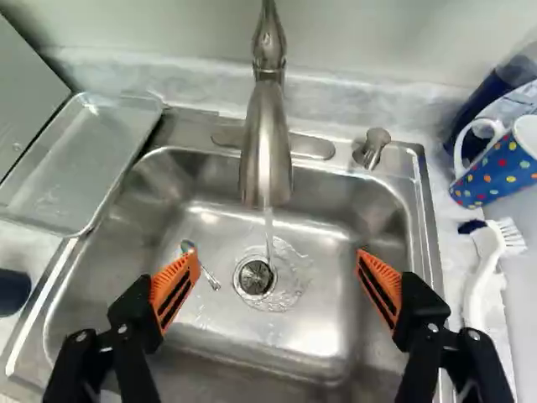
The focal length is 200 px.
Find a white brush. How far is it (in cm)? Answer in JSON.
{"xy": [498, 239], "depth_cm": 29.1}
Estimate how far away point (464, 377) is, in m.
0.097
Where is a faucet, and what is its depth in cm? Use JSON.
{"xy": [265, 170], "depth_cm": 17.1}
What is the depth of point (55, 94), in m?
0.417
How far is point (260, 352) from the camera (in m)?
0.451
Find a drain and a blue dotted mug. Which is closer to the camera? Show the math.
Drain: at (254, 279), depth: about 52.4 cm
Blue dotted mug: at (504, 170), depth: about 27.4 cm
Depths: 27.4 < 52.4
Closer to the camera: blue dotted mug
